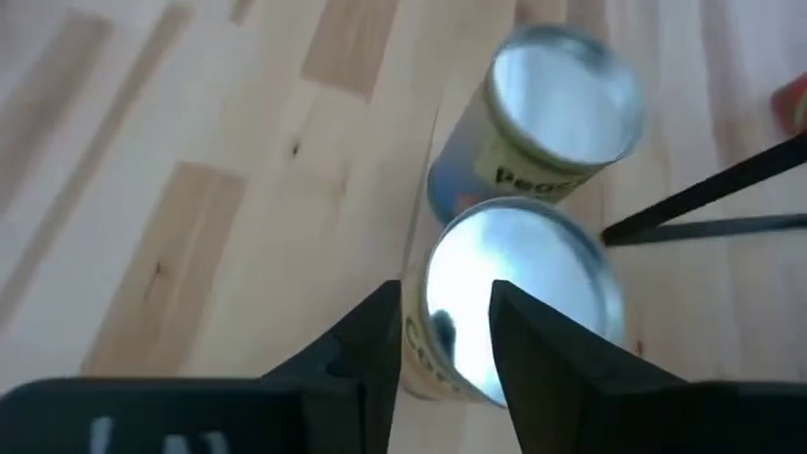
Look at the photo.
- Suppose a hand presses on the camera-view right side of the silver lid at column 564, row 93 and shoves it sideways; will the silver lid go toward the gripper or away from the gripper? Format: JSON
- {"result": "toward the gripper"}
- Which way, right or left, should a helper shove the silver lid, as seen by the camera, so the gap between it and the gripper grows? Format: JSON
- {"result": "right"}
